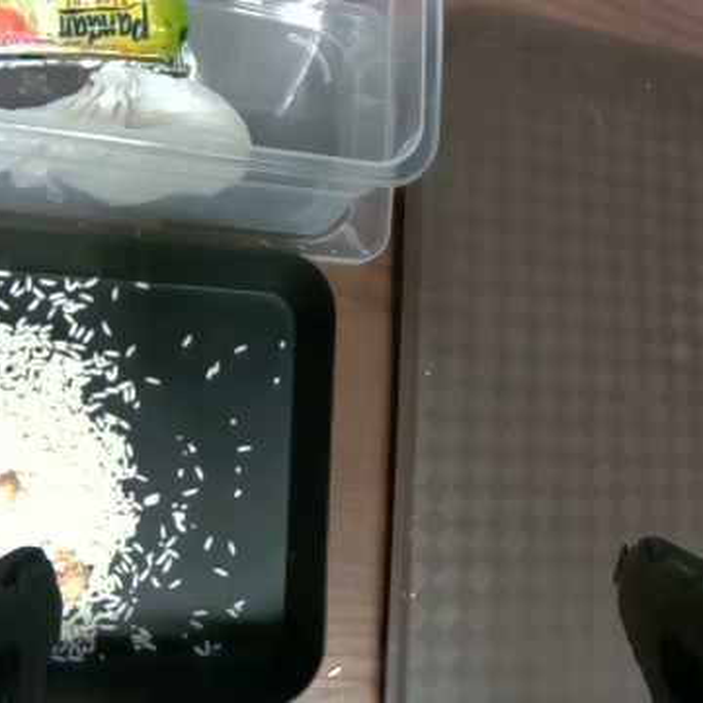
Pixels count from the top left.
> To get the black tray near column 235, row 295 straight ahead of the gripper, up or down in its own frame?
Move down.
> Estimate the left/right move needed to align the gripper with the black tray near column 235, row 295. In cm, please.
About 5cm left.
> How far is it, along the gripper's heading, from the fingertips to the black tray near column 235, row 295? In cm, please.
That'd be 21cm.
